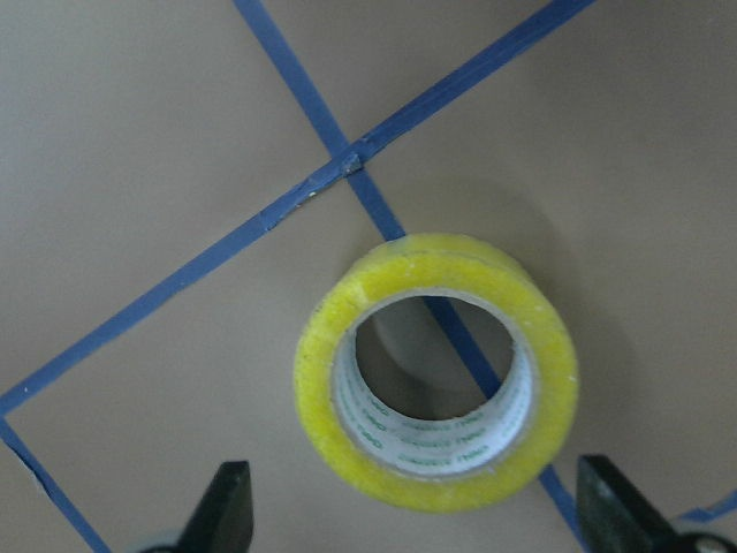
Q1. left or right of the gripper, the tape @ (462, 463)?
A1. Looks like right.

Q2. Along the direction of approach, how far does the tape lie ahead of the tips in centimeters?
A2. The tape: 6.6 cm.

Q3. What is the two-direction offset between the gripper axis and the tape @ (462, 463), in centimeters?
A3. The gripper should go 2.7 cm right and 3.0 cm down.

